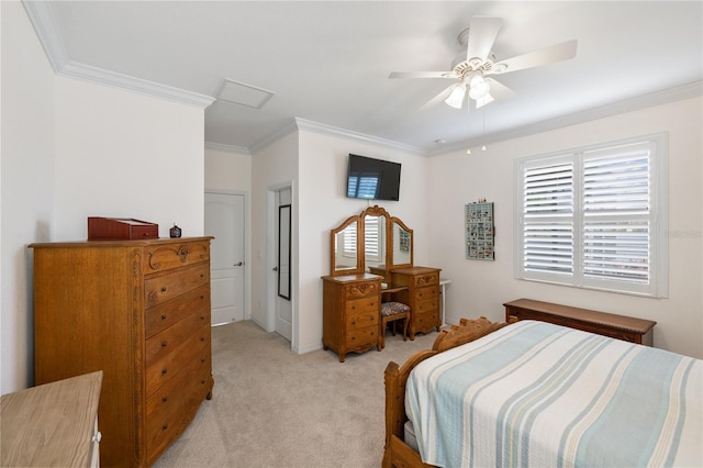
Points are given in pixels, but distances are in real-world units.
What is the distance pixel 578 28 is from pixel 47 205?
374 cm

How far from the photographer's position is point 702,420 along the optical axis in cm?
120

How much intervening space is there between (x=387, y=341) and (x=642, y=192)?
3.17 meters

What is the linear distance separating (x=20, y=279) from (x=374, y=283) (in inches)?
114

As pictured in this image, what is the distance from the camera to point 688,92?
2637mm

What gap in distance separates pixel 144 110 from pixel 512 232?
4.23 meters

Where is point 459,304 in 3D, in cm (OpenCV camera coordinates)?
(162, 106, 444)

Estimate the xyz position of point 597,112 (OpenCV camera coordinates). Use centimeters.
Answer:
(260, -129, 314)

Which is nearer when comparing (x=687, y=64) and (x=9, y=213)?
(x=9, y=213)

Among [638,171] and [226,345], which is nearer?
[638,171]

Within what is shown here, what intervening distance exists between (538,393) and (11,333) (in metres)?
2.59

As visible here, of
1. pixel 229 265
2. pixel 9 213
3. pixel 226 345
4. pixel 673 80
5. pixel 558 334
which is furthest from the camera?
pixel 229 265

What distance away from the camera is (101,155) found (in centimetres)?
237

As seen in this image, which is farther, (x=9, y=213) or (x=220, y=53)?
(x=220, y=53)

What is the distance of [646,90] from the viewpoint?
108 inches

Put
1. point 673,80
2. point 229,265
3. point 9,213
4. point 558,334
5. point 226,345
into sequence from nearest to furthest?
point 9,213 → point 558,334 → point 673,80 → point 226,345 → point 229,265

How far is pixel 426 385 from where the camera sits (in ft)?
5.04

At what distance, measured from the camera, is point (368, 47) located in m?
2.08

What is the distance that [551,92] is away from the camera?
9.13 ft

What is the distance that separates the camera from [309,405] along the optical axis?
2480 millimetres

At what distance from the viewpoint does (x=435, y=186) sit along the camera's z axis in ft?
15.8

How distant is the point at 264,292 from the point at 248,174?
6.13ft

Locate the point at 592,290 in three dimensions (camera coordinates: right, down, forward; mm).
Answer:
(2617, 614, 3215)
